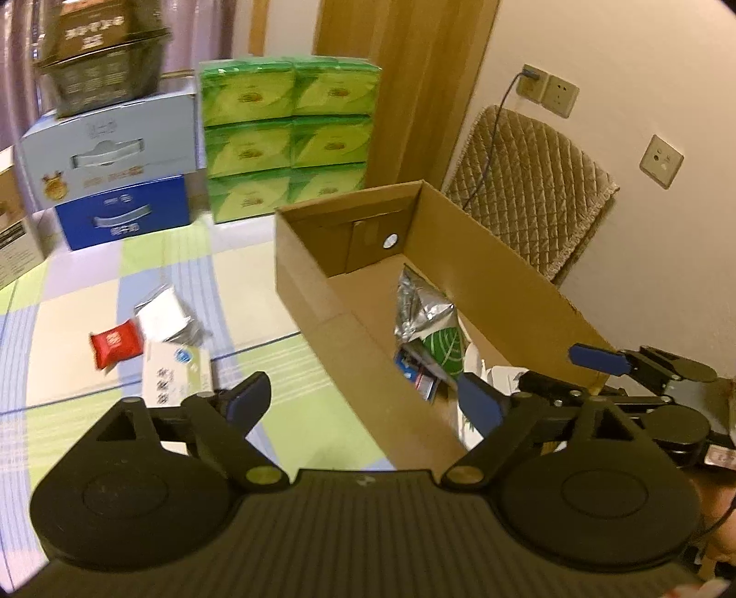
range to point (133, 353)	32.0 cm
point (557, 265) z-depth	70.5 cm
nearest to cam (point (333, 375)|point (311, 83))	point (333, 375)
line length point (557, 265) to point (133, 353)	81.6 cm
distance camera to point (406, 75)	70.1 cm
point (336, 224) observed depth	40.0 cm
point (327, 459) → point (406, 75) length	80.4 cm
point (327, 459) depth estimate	29.8 cm
